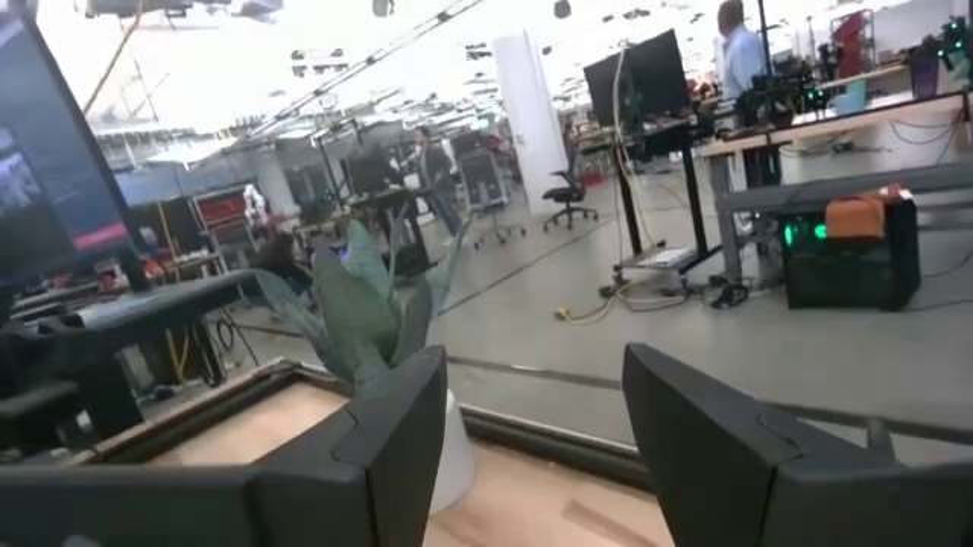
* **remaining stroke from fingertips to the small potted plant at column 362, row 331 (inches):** 9.4
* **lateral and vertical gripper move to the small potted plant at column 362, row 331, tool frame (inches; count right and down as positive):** [-4.1, 4.5]
